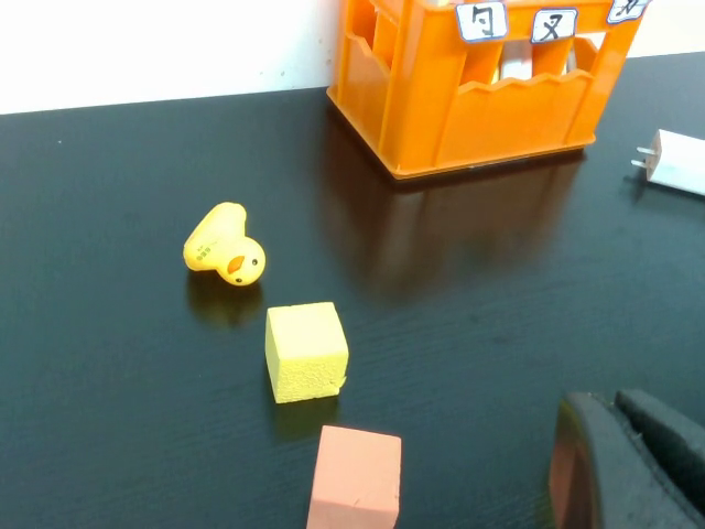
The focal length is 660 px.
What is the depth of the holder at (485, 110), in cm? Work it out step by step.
True size: about 23.2 cm
Edges: (327, 89), (611, 89)
Apparent size = 611 - 327 = 284 px
Distance = focal length * true size / apparent size = 660 * 23.2 / 284 = 53.9 cm
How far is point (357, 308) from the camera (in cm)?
40.4
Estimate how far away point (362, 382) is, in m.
0.362
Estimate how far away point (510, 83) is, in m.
0.484
